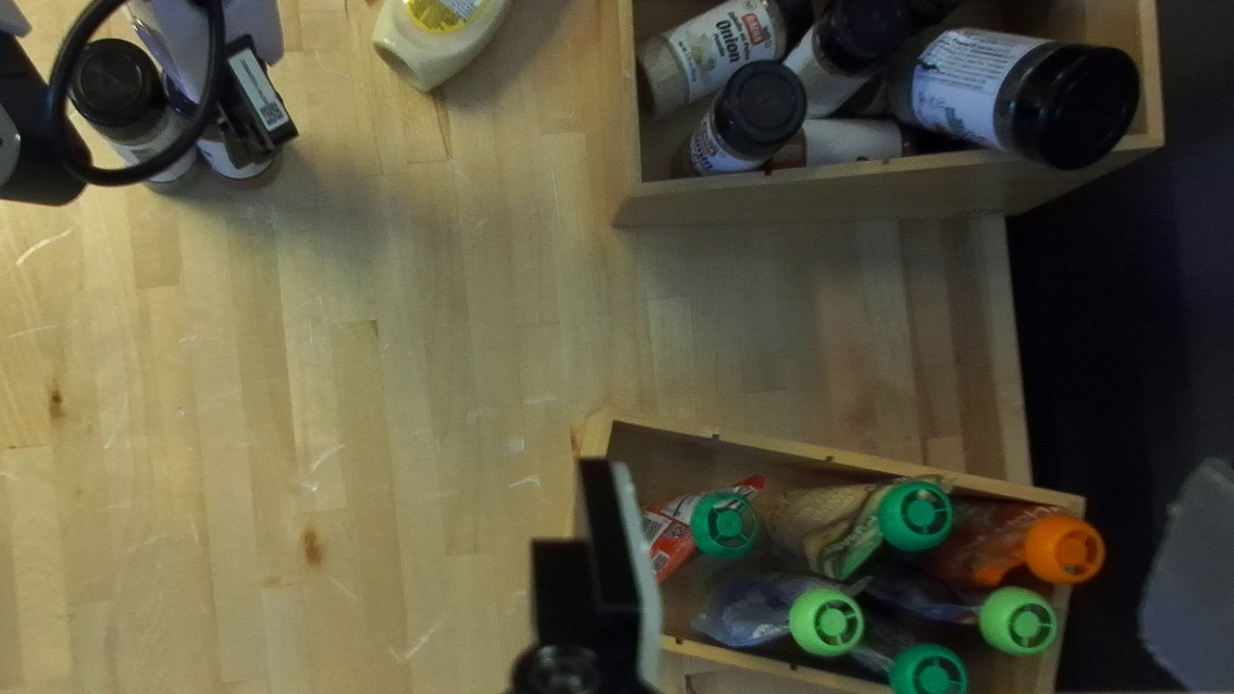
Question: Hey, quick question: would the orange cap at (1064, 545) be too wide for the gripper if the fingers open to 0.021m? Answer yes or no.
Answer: Yes

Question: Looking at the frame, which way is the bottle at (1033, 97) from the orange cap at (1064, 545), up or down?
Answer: Up

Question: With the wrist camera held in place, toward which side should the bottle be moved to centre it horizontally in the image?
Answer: Left

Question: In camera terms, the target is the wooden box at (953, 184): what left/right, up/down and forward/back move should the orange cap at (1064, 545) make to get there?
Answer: Left 0.002m, up 0.199m, forward 0.106m

